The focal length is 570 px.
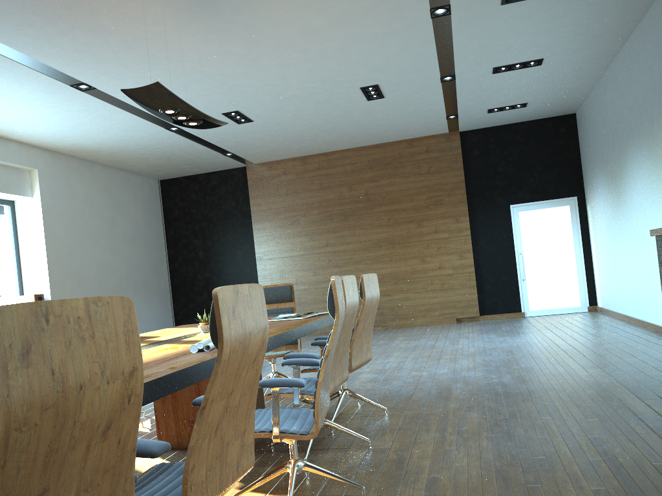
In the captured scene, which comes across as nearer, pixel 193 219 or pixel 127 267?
pixel 127 267

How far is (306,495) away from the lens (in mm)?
2981

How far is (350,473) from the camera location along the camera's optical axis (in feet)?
10.7

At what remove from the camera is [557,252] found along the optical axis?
1081 cm

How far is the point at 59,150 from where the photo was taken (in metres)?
9.48

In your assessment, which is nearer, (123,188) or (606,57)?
(606,57)

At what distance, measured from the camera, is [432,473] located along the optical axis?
3114 mm

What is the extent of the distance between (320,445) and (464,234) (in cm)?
794

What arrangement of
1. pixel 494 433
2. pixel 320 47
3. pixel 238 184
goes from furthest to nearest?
pixel 238 184 > pixel 320 47 > pixel 494 433

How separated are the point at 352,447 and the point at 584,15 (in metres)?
5.45

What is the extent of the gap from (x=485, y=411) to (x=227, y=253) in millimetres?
8857

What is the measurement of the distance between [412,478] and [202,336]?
6.18ft

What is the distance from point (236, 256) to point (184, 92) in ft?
17.4

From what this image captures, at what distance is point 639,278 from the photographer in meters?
7.84

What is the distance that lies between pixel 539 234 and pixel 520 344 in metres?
4.07

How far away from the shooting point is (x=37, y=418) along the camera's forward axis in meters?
1.02

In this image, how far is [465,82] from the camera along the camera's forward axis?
8197 mm

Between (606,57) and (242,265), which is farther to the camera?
(242,265)

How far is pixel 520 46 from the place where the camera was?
23.1 feet

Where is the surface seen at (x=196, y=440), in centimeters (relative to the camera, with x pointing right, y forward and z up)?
(-42, 177, -51)

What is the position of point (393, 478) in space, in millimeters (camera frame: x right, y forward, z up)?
(337, 3090, -1104)

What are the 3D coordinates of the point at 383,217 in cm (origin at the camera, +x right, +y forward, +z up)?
(104, 1144, 114)

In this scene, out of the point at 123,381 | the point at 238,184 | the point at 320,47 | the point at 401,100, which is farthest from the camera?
the point at 238,184
